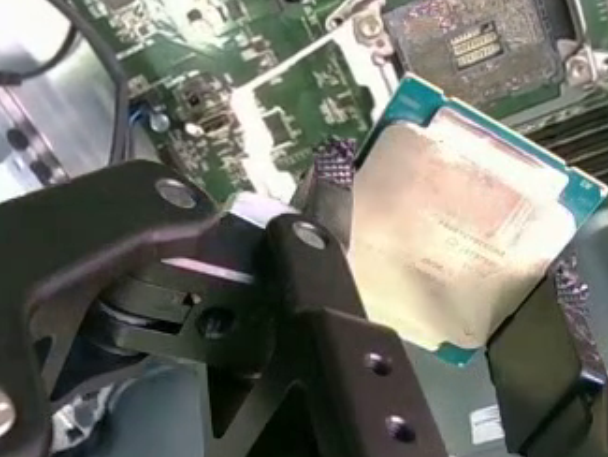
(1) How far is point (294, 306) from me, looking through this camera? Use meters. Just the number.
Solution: 0.094
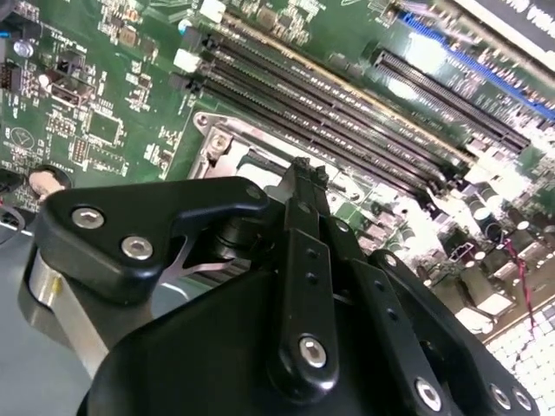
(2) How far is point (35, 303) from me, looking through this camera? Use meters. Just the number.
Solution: 0.078
